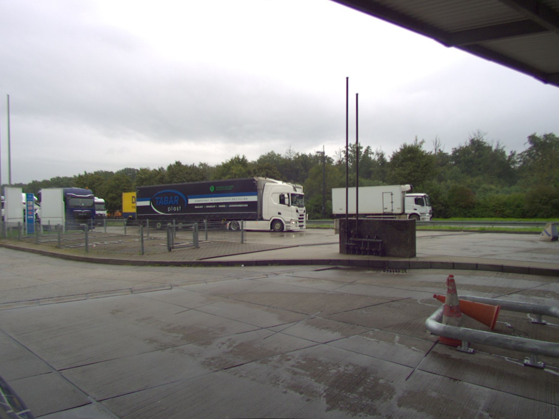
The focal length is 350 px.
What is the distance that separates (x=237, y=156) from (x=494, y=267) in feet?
171

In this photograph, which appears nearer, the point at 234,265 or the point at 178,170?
the point at 234,265

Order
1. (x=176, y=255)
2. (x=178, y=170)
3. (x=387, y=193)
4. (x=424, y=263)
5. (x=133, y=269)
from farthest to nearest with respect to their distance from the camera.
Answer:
(x=178, y=170) > (x=387, y=193) > (x=176, y=255) > (x=133, y=269) > (x=424, y=263)

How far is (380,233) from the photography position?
396 inches

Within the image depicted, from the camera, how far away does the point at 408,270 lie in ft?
29.2

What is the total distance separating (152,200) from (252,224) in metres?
10.9

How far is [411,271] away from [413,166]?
36748 millimetres

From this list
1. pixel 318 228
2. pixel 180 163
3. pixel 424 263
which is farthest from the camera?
pixel 180 163

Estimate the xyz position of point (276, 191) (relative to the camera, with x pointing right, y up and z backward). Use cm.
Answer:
(-21, 132, -2563)

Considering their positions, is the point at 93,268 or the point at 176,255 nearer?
the point at 93,268

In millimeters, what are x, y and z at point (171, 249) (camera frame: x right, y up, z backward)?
(-3703, -1339, -11798)

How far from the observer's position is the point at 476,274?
790 cm

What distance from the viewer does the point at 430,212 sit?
3465cm

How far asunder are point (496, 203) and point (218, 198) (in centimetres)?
3160

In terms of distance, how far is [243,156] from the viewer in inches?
2237

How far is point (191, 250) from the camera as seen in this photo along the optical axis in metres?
12.1

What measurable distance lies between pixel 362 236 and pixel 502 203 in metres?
36.5

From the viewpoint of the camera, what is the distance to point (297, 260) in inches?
380

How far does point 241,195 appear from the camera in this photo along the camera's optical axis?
26758 mm

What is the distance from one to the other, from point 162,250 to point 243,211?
48.7 feet

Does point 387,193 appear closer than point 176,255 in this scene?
No

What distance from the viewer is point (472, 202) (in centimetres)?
4114

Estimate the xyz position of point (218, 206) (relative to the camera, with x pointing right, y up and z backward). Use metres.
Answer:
(-4.94, 0.22, -27.82)
